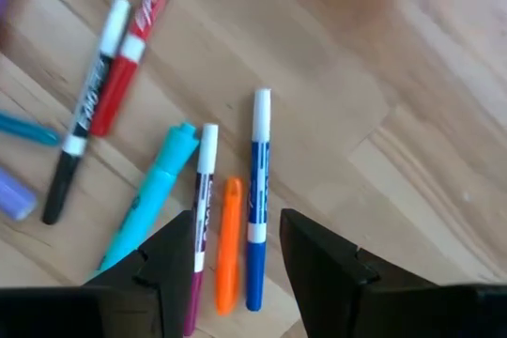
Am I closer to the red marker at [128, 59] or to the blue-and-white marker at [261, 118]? The blue-and-white marker.
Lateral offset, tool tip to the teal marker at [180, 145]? 2.8 centimeters left.
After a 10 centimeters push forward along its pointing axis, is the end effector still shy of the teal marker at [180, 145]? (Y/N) N.
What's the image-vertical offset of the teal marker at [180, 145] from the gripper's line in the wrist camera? 0.9 centimeters up.
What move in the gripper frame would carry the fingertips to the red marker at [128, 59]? 5.6 centimeters left / 5.4 centimeters up / 8.0 centimeters forward.
